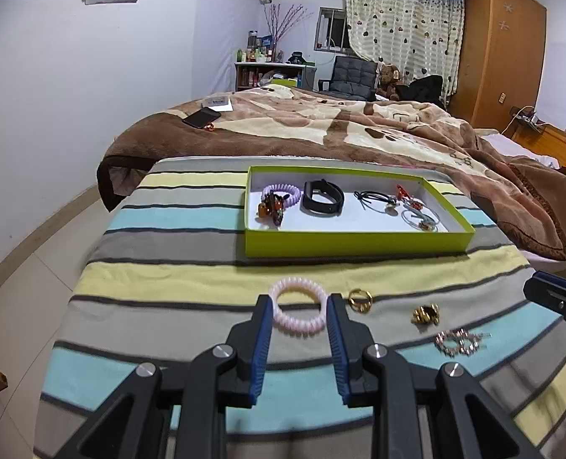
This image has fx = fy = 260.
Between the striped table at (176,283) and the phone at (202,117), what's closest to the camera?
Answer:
striped table
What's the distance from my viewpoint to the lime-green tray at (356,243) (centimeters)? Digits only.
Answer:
24.5
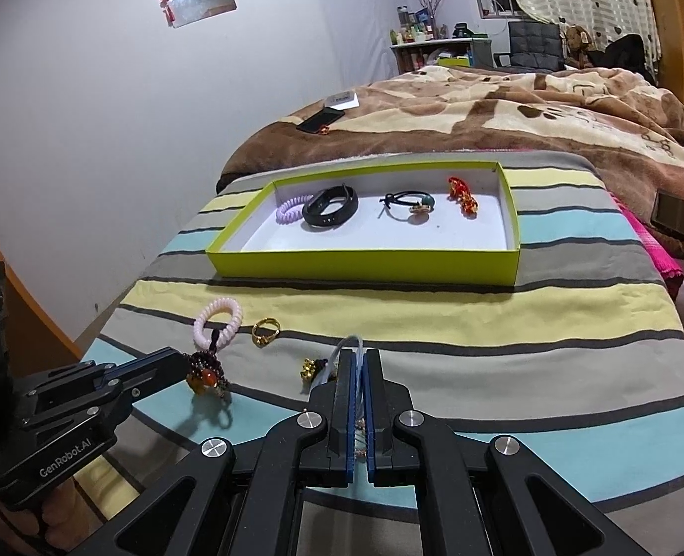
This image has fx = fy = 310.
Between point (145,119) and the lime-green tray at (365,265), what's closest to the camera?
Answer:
lime-green tray at (365,265)
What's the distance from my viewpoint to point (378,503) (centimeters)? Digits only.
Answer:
11.9
